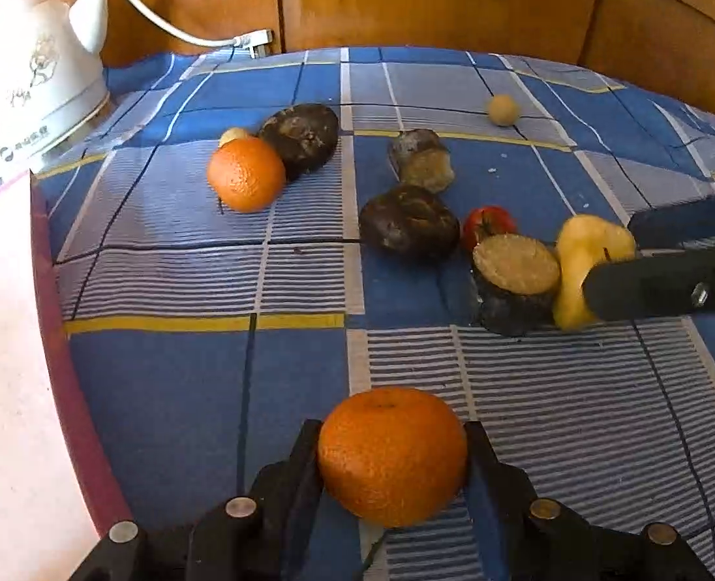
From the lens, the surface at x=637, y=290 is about 9 cm away.
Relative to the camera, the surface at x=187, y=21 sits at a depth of 36 cm.
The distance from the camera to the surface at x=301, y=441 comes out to 10 cm.
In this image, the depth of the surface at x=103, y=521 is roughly 8 cm.
